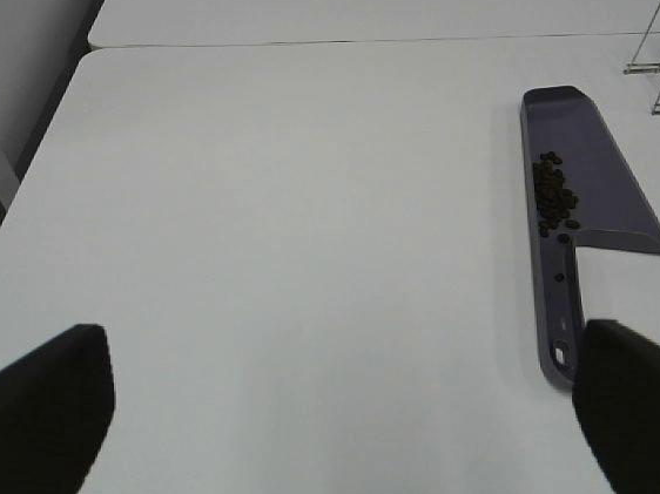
distance from the dustpan seen at [593, 189] to the surface at [496, 467]: 0.254 meters
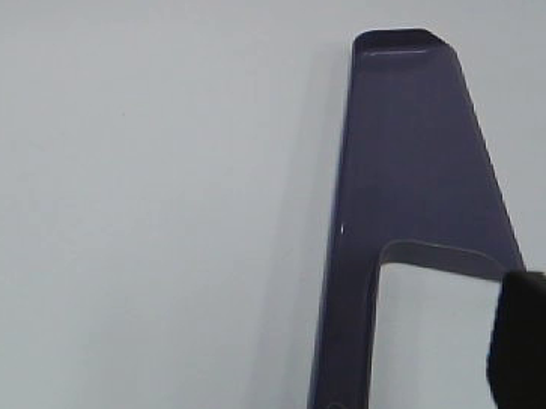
distance from the surface at [23, 381] to the surface at [244, 346]: 0.112 meters
